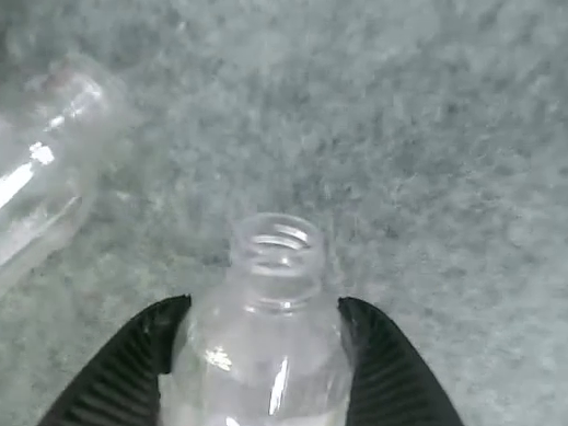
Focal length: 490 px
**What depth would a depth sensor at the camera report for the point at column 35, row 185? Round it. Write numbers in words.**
six inches

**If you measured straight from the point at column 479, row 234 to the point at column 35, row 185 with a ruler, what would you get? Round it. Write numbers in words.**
five inches

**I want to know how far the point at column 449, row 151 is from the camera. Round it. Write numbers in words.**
six inches

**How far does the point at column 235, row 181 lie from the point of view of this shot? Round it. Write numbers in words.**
six inches

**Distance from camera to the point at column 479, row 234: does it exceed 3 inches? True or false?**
true

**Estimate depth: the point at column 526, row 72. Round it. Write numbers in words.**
five inches

